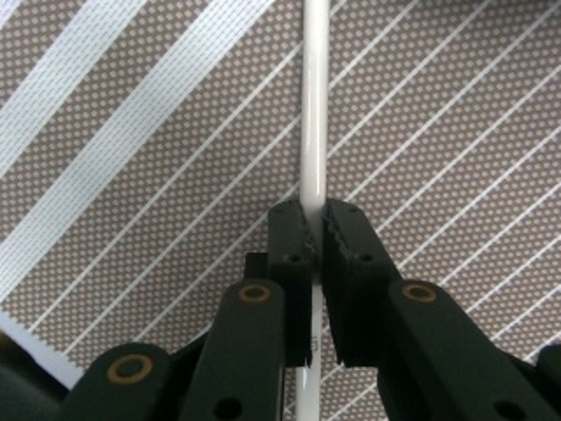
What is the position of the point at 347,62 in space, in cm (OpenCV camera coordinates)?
(1.7, -3.8, 9.8)

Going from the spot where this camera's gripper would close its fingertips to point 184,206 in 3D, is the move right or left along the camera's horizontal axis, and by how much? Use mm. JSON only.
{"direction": "left", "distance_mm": 35}

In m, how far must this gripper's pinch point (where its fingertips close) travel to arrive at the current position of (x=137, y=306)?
0.06

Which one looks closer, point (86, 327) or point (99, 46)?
point (99, 46)

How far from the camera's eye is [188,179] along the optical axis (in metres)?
0.11

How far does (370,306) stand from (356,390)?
0.211 feet

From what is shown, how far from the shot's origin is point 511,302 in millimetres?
114

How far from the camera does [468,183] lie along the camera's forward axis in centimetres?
10.6

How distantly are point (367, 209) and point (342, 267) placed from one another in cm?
3.8

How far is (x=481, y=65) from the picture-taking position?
0.321ft

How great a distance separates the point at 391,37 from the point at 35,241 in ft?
0.38

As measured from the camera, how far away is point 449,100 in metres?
0.10

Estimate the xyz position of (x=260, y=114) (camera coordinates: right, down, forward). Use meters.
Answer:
(-0.005, -0.025, 0.101)

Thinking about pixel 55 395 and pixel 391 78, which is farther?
pixel 55 395

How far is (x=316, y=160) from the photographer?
99 millimetres

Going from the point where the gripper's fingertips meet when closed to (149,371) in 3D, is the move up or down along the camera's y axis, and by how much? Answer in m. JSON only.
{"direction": "down", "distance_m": 0.017}

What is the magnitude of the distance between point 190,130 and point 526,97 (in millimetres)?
89

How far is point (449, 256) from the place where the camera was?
111mm

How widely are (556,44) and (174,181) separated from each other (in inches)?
4.17

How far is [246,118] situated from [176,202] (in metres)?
0.03

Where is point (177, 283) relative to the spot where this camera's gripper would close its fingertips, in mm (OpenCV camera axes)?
(-39, 15, 2)

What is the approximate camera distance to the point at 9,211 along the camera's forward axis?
0.358ft

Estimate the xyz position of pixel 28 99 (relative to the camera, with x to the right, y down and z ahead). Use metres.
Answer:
(-0.068, -0.030, 0.101)

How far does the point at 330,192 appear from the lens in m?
0.10

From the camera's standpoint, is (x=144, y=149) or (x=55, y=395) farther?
(x=55, y=395)
